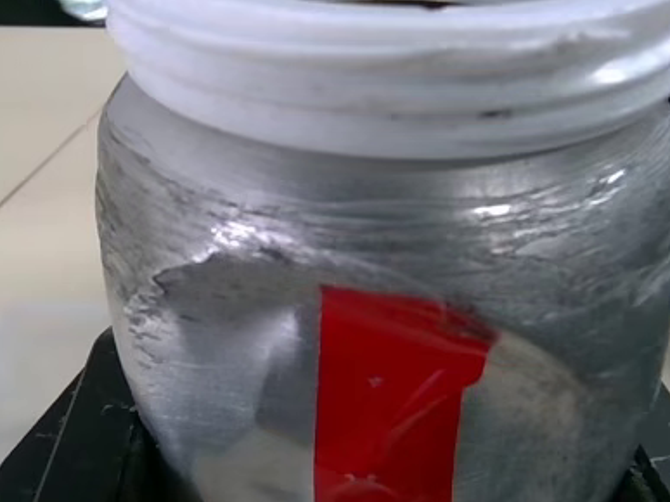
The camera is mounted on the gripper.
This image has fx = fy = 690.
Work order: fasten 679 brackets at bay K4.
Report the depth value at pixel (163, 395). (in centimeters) roughly 5.9 cm
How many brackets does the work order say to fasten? 679 brackets
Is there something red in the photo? Yes, there is a red strip in the photo.
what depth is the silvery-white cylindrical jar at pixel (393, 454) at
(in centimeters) roughly 5.5 cm
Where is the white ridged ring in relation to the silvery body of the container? The white ridged ring is around the top of the silvery body.
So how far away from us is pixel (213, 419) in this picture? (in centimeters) roughly 5.8 cm
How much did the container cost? The photo can't tell me that.
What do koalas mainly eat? Koalas mainly eat eucalyptus leaves.
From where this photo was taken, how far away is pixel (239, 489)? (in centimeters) roughly 5.9 cm
